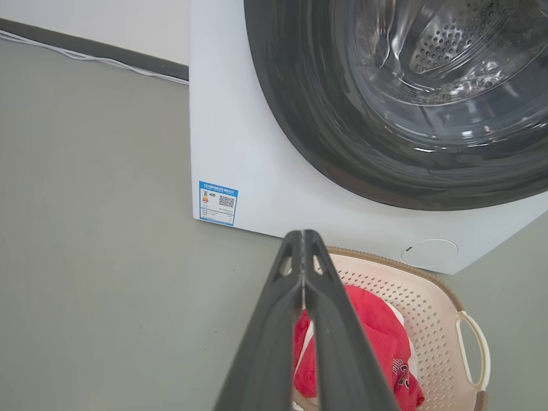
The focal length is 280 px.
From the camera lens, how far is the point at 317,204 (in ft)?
1.682

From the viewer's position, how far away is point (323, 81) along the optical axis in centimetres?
33.1

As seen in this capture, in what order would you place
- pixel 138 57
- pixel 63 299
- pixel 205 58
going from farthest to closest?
pixel 138 57
pixel 63 299
pixel 205 58

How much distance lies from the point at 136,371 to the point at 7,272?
0.962 feet

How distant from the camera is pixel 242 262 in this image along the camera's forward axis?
588mm

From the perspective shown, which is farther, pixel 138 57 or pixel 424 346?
pixel 138 57

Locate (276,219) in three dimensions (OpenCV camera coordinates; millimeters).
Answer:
(6, 29, 570)

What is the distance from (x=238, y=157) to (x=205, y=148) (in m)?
0.054

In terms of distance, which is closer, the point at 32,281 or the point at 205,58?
the point at 205,58

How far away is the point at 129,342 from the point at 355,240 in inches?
17.14

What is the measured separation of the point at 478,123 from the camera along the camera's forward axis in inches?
13.99

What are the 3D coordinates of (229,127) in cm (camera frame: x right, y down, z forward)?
(-6.5, -11.6, 42.1)

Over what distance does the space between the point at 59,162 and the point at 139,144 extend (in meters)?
0.173

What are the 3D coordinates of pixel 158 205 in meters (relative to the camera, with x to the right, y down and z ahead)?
(-0.251, -0.001, 0.649)

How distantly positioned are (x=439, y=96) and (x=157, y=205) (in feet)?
1.908

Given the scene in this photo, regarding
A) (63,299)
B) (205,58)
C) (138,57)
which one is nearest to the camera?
(205,58)

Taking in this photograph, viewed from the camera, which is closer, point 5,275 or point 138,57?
point 5,275

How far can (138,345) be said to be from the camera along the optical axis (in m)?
0.464

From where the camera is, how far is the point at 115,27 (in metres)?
0.941

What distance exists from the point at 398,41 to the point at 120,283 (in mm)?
581

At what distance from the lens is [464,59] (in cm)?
32.7

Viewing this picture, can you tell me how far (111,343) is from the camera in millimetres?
462

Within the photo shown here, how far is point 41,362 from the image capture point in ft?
1.427
